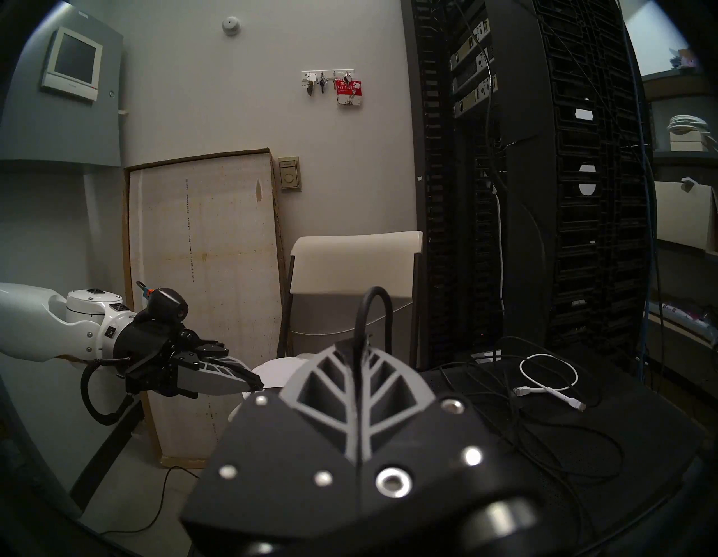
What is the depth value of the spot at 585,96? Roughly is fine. 388 millimeters
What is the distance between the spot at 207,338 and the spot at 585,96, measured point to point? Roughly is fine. 1301 millimeters
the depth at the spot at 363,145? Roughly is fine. 1126 millimeters
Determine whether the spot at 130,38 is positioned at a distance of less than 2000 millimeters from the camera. yes
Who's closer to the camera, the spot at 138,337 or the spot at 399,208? the spot at 138,337
